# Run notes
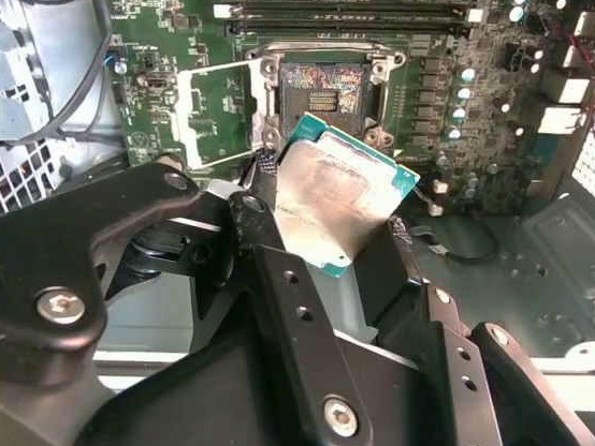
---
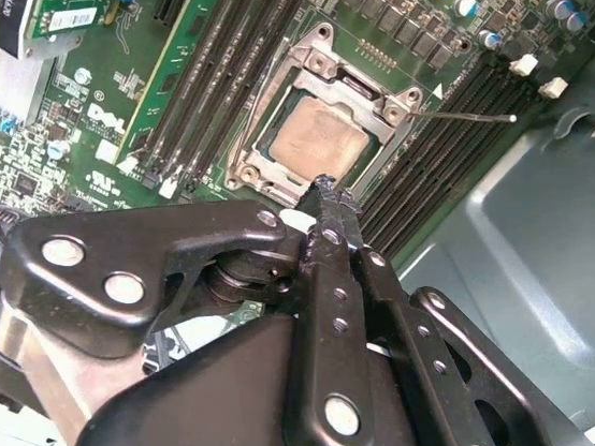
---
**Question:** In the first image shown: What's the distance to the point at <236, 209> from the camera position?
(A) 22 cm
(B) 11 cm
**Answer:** (B) 11 cm

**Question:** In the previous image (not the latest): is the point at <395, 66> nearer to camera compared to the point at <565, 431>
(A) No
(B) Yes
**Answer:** (A) No

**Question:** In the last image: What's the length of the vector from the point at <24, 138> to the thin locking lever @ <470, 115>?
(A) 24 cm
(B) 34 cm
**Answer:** (A) 24 cm

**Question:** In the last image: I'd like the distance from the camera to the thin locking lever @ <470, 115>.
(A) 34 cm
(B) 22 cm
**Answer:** (B) 22 cm

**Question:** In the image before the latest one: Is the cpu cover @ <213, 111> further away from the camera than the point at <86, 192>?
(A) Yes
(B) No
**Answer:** (A) Yes

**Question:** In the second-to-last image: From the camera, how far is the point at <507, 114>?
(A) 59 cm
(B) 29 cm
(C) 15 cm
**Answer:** (B) 29 cm

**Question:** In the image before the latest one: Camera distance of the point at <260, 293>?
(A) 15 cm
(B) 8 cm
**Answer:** (B) 8 cm

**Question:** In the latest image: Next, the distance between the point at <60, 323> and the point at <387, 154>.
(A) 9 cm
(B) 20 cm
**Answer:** (B) 20 cm

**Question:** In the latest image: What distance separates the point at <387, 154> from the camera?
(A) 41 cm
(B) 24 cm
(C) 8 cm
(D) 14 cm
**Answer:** (B) 24 cm

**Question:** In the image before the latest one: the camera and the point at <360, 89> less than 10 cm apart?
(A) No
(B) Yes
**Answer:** (A) No

